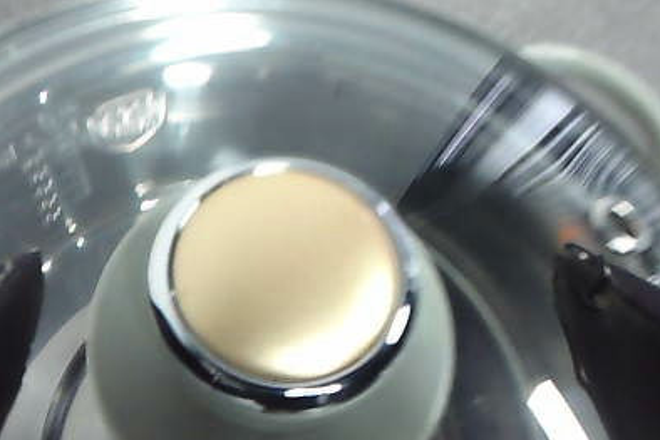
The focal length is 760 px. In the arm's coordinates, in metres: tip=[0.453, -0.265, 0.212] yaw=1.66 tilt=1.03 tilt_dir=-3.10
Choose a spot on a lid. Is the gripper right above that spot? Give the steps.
Lid: at (42, 136)
Where the gripper would land: (299, 285)
Error right in the image ≈ -0.072 m
Error up in the image ≈ 0.074 m
Image right, in the arm's axes = (cos(yaw), sin(yaw)) = (cos(1.66), sin(1.66)) = (-0.089, 0.996)
Image up, in the arm's axes = (-sin(yaw), cos(yaw)) = (-0.996, -0.089)
Move = error right · image right + error up · image up = -0.072 · (-0.089, 0.996) + 0.074 · (-0.996, -0.089) = (-0.067, -0.078) m
Goal = tip + move = (0.453, -0.265) + (-0.067, -0.078) = (0.386, -0.343) m
Distance to move = √((-0.067)² + (-0.078)²) = 0.103 m
Lined up (within 0.02 m)? 0.103 ≥ 0.02, so no
